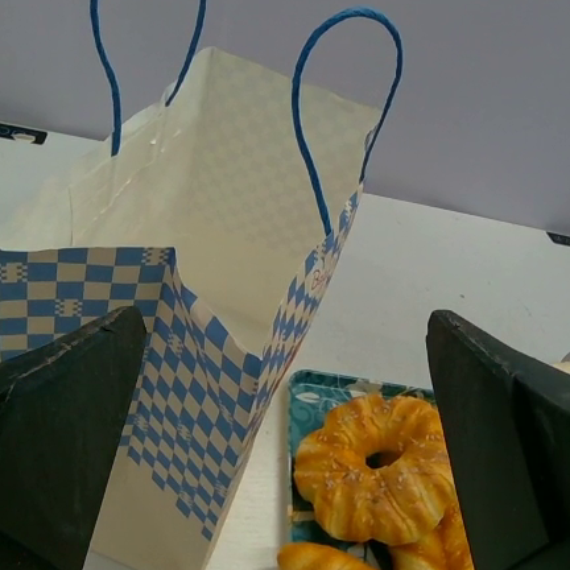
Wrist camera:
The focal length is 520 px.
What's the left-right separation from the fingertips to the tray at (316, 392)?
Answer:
1.9cm to the right
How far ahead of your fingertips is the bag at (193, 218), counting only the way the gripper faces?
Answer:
Around 27.8cm
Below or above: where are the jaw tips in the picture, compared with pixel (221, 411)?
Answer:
Above
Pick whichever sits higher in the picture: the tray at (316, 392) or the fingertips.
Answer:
The fingertips
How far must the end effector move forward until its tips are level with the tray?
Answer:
Around 15.5cm
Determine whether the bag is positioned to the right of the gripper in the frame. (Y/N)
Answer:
N
